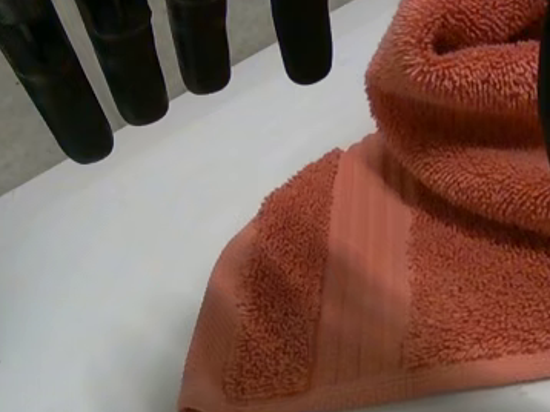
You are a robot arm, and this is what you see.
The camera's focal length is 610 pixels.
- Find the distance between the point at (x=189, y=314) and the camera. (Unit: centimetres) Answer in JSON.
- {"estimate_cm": 24.5}
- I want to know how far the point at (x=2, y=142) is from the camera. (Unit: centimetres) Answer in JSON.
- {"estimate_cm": 63.8}
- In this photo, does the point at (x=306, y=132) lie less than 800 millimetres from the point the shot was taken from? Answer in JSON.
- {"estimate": true}
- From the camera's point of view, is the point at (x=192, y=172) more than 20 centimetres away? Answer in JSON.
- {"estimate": true}
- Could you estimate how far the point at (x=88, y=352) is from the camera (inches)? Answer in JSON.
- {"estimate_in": 9.9}
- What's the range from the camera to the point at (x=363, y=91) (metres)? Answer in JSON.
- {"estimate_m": 0.420}
